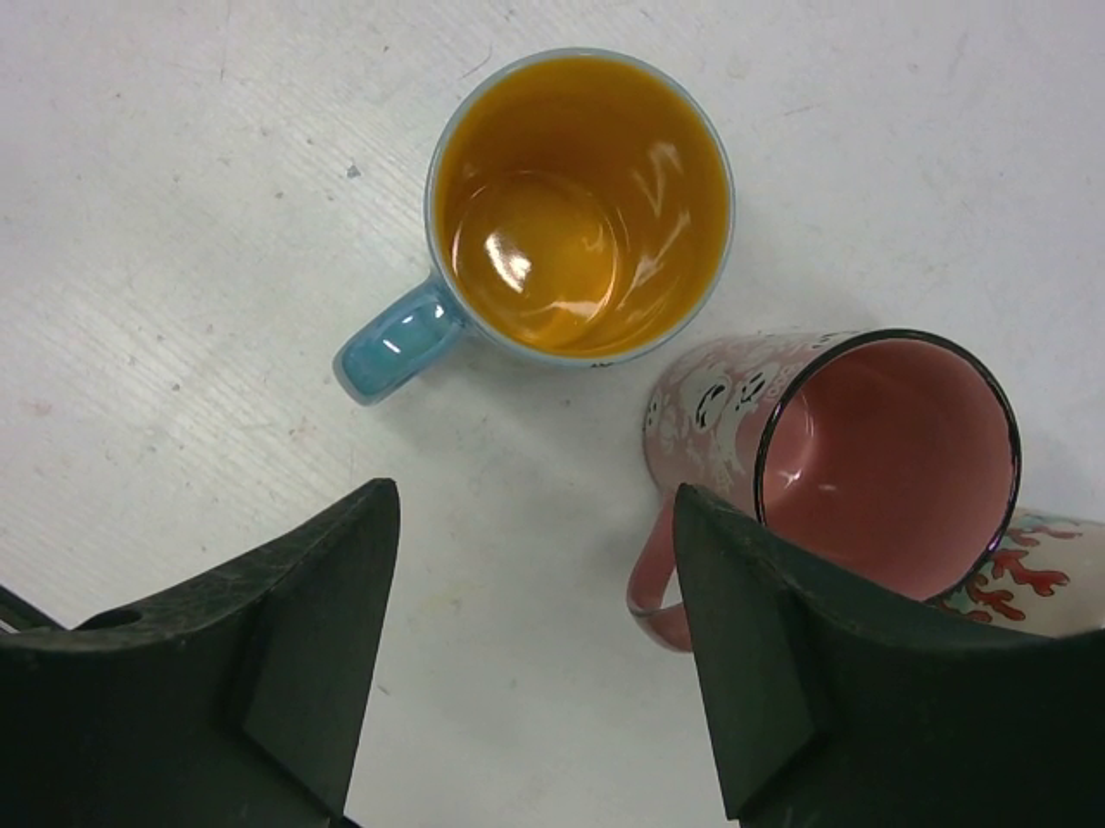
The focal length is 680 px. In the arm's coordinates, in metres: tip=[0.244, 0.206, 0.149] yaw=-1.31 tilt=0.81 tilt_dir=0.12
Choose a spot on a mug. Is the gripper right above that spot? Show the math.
Mug: at (577, 207)
Spot straight below the gripper: (491, 430)
Error right in the image ≈ 0.035 m
Error up in the image ≈ 0.094 m
Image right, in the arm's axes = (cos(yaw), sin(yaw)) = (cos(-1.31), sin(-1.31)) = (0.258, -0.966)
Image up, in the arm's axes = (-sin(yaw), cos(yaw)) = (0.966, 0.258)
Move = error right × image right + error up × image up = 0.035 × (0.258, -0.966) + 0.094 × (0.966, 0.258) = (0.100, -0.010) m
New position = tip + move = (0.244, 0.206) + (0.100, -0.010) = (0.344, 0.196) m
Distance to move = √(0.100² + (-0.010)²) = 0.100 m
Lined up (within 0.02 m)? 0.100 ≥ 0.02, so no
